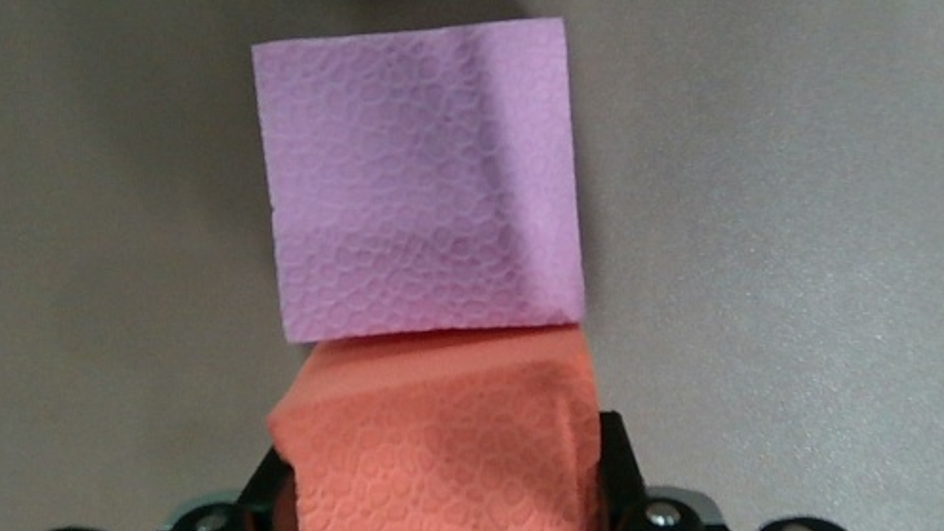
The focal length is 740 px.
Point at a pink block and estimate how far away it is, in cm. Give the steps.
Position in the image: (421, 185)
Edge pixels: (270, 194), (572, 169)
Apparent size = sqrt((572 - 270)**2 + (194 - 169)**2) = 303 px
Actual size ~ 6.0 cm
Depth = focal length * actual size / apparent size = 740 * 6.0 / 303 = 14.7 cm
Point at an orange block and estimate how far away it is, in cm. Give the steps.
Position in the image: (438, 452)
Edge pixels: (298, 487), (595, 474)
Apparent size = sqrt((595 - 298)**2 + (487 - 474)**2) = 297 px
Actual size ~ 5.4 cm
Depth = focal length * actual size / apparent size = 740 * 5.4 / 297 = 13.5 cm
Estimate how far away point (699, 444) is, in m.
0.21
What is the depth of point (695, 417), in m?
0.21
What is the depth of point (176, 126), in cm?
21.3
